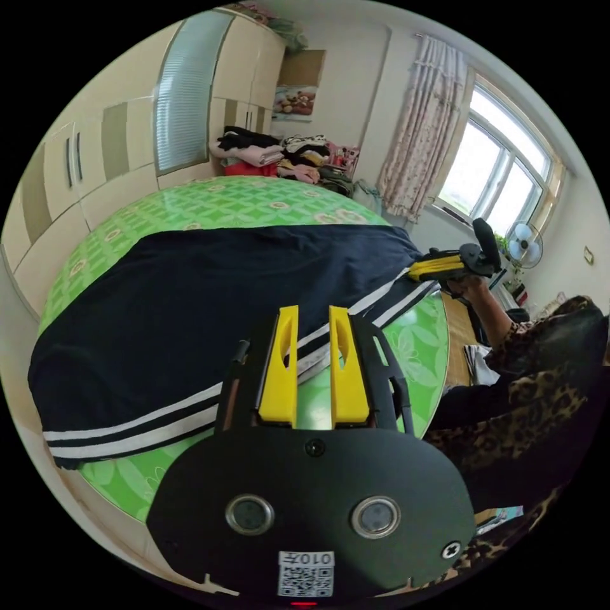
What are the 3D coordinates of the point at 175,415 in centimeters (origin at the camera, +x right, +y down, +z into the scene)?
(-14.1, 11.2, 14.0)

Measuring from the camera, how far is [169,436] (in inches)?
4.93

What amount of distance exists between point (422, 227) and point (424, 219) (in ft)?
0.383

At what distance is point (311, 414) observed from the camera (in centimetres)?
18.9

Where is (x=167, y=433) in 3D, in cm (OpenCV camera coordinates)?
(-14.7, 12.9, 12.6)

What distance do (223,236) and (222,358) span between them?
25.6 cm

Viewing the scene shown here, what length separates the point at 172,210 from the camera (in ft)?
1.479

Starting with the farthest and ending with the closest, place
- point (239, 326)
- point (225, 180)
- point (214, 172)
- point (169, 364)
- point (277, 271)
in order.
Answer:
point (214, 172) > point (225, 180) > point (277, 271) > point (239, 326) > point (169, 364)

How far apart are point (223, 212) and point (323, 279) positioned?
407 mm

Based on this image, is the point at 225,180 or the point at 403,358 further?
the point at 225,180

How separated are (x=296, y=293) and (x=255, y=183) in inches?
30.09

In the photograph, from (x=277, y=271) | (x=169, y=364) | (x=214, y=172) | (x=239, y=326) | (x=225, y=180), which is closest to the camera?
(x=169, y=364)

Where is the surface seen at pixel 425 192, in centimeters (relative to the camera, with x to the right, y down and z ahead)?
(142.7, -142.3, 155.9)

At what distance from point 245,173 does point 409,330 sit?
1.557 m

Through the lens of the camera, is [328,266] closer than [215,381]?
No

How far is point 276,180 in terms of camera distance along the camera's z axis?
2.695 ft

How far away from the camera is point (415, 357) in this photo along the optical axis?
0.268 meters

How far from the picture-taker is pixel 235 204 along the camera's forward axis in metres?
0.512

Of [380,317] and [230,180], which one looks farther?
[230,180]

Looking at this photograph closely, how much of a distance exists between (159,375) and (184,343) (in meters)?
0.052

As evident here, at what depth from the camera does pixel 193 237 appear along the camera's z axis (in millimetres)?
312

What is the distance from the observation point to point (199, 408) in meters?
0.155

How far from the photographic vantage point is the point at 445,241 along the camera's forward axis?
1913 millimetres
